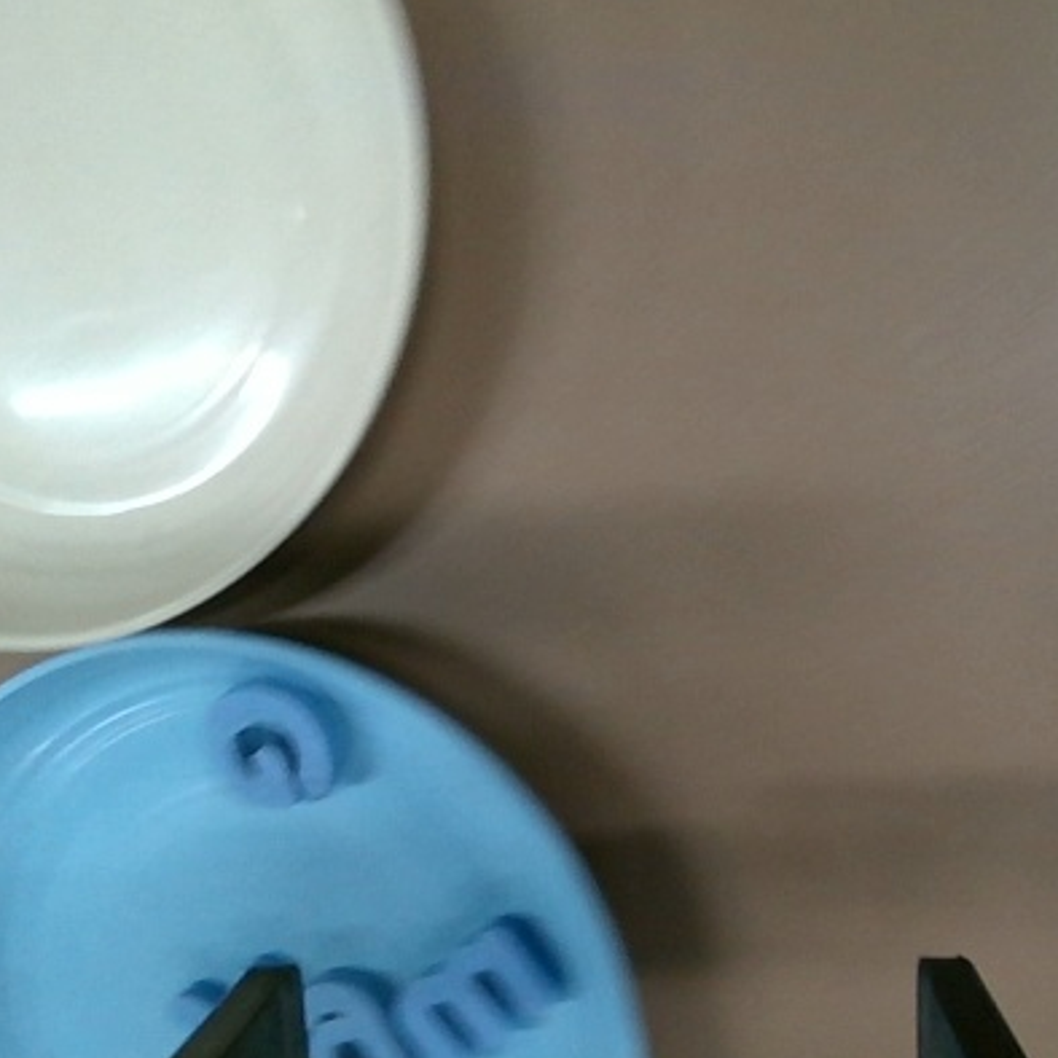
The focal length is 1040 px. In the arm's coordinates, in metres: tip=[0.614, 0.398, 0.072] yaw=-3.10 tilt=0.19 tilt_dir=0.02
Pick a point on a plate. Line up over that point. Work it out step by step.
Plate: pixel (124, 175)
Going straight down, the gripper lands at: (692, 828)
Gap right in the image: about -0.125 m
Gap up in the image: about 0.147 m
Image right, in the arm's axes = (cos(yaw), sin(yaw)) = (cos(-3.10), sin(-3.10)) = (-0.999, -0.042)
Image up, in the arm's axes = (-sin(yaw), cos(yaw)) = (0.042, -0.999)
Move = gap right * image right + gap up * image up = -0.125 * (-0.999, -0.042) + 0.147 * (0.042, -0.999) = (0.131, -0.142) m
Target = tip + move = (0.614, 0.398) + (0.131, -0.142) = (0.745, 0.256) m
Distance to move = sqrt(0.131^2 + (-0.142)^2) = 0.193 m
Lined up already (within 0.02 m)? 0.193 >= 0.02, so no
